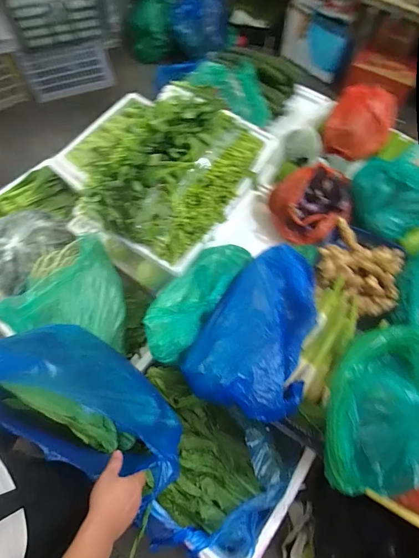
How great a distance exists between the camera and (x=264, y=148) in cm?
105.4

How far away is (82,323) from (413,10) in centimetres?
192.4

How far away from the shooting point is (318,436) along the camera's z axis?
862 millimetres

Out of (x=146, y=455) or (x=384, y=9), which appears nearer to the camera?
(x=146, y=455)

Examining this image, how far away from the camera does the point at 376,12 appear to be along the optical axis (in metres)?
1.53

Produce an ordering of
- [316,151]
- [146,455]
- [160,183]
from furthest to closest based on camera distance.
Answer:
1. [316,151]
2. [160,183]
3. [146,455]

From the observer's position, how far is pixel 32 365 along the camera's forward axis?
1.995 ft

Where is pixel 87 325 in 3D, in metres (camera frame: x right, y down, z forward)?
(-0.395, 0.152, 1.034)

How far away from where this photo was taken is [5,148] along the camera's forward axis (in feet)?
6.05

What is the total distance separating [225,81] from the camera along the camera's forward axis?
3.588 feet

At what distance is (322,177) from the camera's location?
1.11 m

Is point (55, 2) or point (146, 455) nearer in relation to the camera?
point (146, 455)

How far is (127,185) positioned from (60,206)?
64.1cm

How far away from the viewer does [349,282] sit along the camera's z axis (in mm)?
959

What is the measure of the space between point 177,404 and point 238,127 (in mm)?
929

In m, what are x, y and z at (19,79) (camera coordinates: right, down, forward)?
(-1.062, -1.115, 1.776)

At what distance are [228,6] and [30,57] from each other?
4.133ft

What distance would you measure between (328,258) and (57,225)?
951 mm

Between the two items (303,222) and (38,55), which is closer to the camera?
(303,222)

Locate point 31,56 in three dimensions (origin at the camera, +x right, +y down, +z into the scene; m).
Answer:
(-0.955, -1.192, 1.705)

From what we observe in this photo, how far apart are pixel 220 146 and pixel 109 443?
2.873 ft

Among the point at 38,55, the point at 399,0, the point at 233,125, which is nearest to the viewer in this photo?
the point at 233,125

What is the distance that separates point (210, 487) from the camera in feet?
3.13
